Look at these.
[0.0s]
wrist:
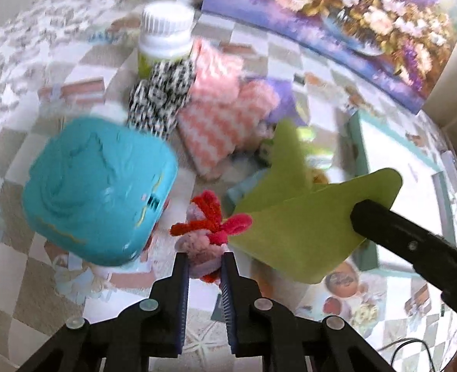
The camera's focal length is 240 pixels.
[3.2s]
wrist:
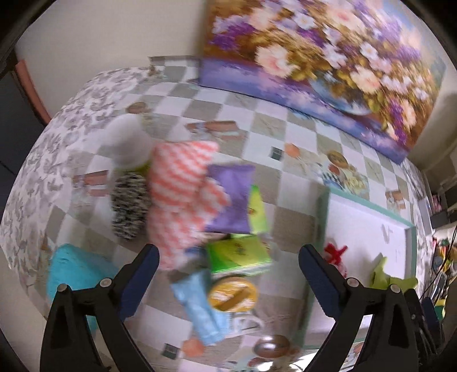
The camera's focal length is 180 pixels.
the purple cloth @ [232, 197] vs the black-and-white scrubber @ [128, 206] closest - The black-and-white scrubber
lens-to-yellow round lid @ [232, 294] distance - 154 millimeters
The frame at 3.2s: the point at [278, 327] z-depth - 177 millimeters
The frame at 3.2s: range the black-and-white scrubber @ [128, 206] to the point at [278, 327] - 237 millimeters
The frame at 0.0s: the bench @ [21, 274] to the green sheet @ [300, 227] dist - 232 millimeters
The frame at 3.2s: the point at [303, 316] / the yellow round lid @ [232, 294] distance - 123 millimeters
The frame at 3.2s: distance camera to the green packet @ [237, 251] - 179 millimeters
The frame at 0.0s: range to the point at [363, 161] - 276 millimeters
